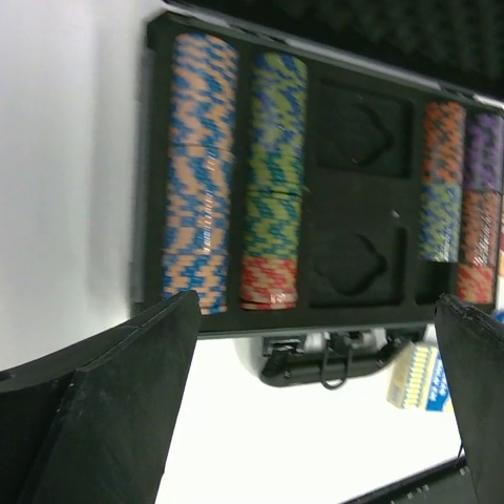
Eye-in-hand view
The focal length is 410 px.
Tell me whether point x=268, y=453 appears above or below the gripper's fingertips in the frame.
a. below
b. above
a
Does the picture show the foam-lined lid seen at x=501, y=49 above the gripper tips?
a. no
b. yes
b
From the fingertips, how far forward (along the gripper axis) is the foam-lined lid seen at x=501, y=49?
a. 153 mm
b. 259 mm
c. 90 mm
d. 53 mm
b
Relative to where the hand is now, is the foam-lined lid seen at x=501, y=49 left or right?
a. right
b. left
a
